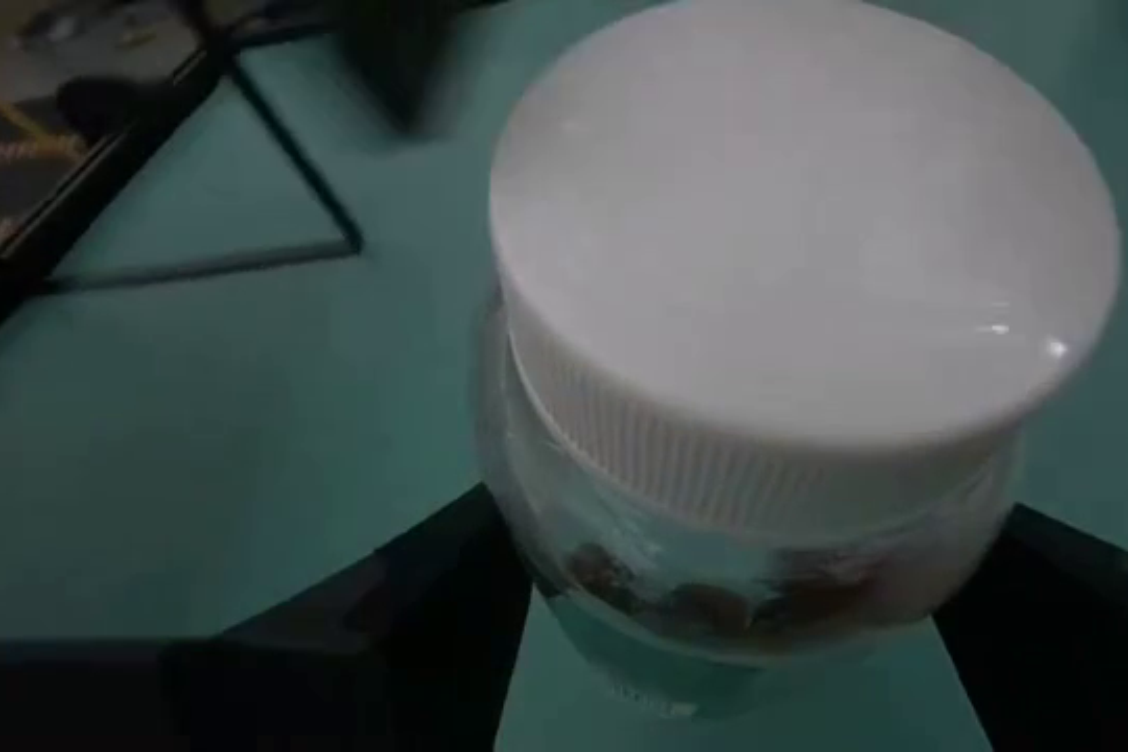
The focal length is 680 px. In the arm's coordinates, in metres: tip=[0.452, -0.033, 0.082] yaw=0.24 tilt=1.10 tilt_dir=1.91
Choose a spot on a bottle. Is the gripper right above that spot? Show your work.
Bottle: at (773, 356)
Where the gripper would land: (726, 500)
Offset right in the image ≈ 0.010 m
Offset up in the image ≈ -0.026 m (measured parallel to the ground, though from here the point appears above the landing spot)
Image right, in the arm's axes = (cos(yaw), sin(yaw)) = (cos(0.24), sin(0.24)) = (0.971, 0.238)
Image up, in the arm's axes = (-sin(yaw), cos(yaw)) = (-0.238, 0.971)
Move = offset right * image right + offset up * image up = 0.010 * (0.971, 0.238) + (-0.026) * (-0.238, 0.971) = (0.016, -0.023) m
New position = tip + move = (0.452, -0.033) + (0.016, -0.023) = (0.468, -0.056) m
Distance to move = sqrt(0.016^2 + (-0.023)^2) = 0.028 m
Lined up (within 0.02 m)? 0.028 >= 0.02, so no
